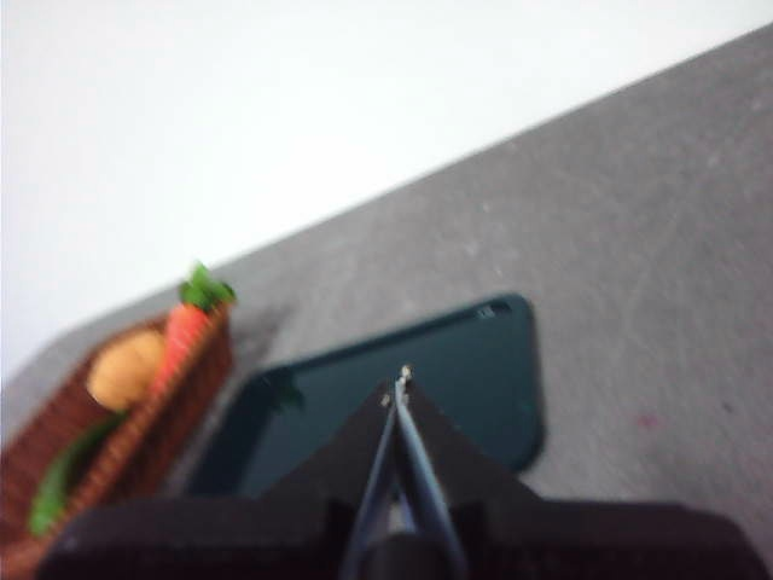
If you stood in front of the camera looking at it, would the brown wicker basket @ (129,465) be on your left?

no

If the camera pans steadily, which direction, right or left, keeps the brown wicker basket @ (129,465) in view the longest?

left

